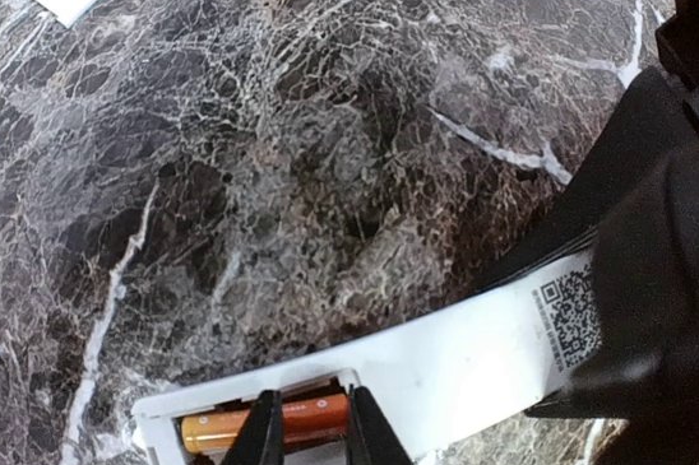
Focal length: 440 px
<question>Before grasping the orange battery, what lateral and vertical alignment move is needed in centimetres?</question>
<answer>0.1 cm to the left, 0.8 cm down</answer>
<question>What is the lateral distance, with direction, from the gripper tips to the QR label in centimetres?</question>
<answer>7.1 cm to the right</answer>
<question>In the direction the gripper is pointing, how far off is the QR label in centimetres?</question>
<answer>1.9 cm</answer>
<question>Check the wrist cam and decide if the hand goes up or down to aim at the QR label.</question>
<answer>Up</answer>
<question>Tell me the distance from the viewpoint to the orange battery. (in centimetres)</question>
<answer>9.6 cm</answer>
